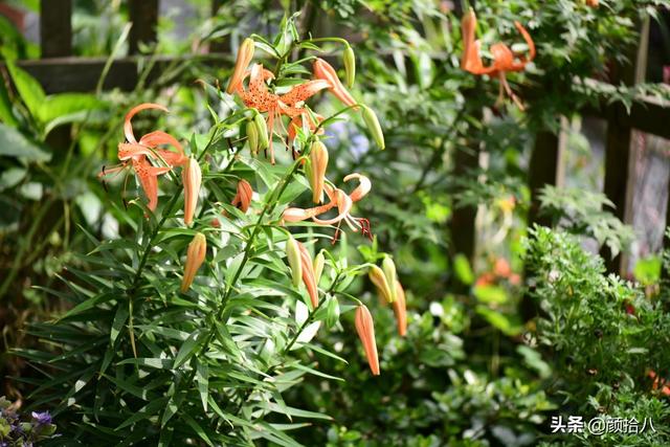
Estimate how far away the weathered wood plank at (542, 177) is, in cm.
303.1
